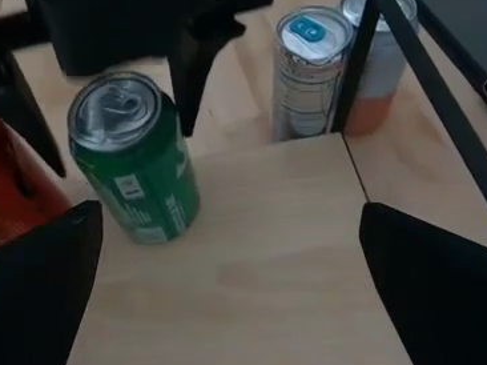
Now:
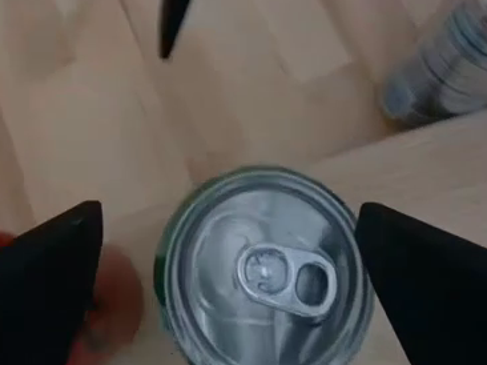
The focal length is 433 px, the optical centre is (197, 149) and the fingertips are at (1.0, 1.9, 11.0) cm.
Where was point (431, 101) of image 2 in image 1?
[289, 127]
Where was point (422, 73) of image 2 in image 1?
[277, 103]
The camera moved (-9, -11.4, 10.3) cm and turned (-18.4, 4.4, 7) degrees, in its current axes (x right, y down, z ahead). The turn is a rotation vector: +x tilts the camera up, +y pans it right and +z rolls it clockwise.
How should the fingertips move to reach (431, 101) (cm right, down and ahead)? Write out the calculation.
In image 1: (289, 127)
Lens distortion: small
Corrected for the turn = (289, 127) rotated by (18.4, -4.4, -7) degrees = (248, -28)
Shift in x = 248 - 431 = -183 px
Pixels from centre = 248 - 197 = 51 px
Depth = (focal length × move right - pixels from centre × move ahead) / shift = (433 × (-9) - 51 × 10.3) / (-183) = (-3897 - 525.3) / (-183) = -4422.3 / (-183) = 24.2 cm
Right of the camera = (x - centre x) × depth / focal length = (431 - 197) × 24.2 / 433 = 13.1 cm
Down from the camera = (y - centre y) × depth / focal length = (101 - 149) × 24.2 / 433 = -2.7 cm
Offset = (right, down, depth) - fingertips = (13.1, -2.7, 24.2) - (1.0, 1.9, 11.0) = (12.1, -4.6, 13.2) cm
Between the fingers? no
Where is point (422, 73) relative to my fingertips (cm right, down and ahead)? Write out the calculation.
In image 1: (277, 103)
Lens distortion: small
Corrected for the turn = (277, 103) rotated by (18.4, -4.4, -7) degrees = (233, -55)
Shift in x = 233 - 422 = -189 px
Pixels from centre = 233 - 197 = 36 px
Depth = (focal length × move right - pixels from centre × move ahead) / shift = (433 × (-9) - 36 × 10.3) / (-189) = (-3897 - 370.8) / (-189) = -4267.8 / (-189) = 22.6 cm
Right of the camera ≈ 11.9 cm
Down from the camera ≈ -4.0 cm
Offset = (right, down, depth) - fingertips = (11.9, -4.0, 22.6) - (1.0, 1.9, 11.0) = (10.9, -5.9, 11.6) cm
Between the fingers? no
